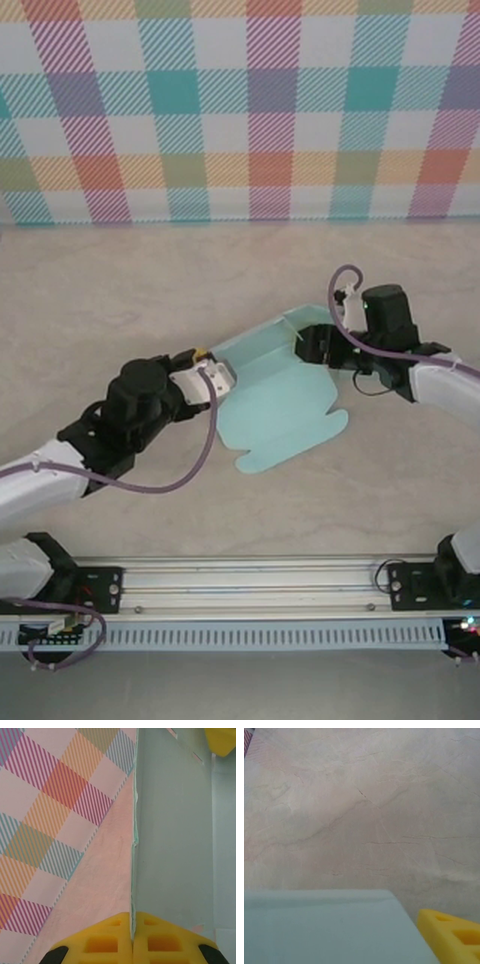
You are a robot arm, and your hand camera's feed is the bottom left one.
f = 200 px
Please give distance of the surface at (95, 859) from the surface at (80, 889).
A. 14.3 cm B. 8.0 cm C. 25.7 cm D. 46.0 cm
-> B
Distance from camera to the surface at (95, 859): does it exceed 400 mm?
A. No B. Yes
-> B
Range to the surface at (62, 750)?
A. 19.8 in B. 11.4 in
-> A
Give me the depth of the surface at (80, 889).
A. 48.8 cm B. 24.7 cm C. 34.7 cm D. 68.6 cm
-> A
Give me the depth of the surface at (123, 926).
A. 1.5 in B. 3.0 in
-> B
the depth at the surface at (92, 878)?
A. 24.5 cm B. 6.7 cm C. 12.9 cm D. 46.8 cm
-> D
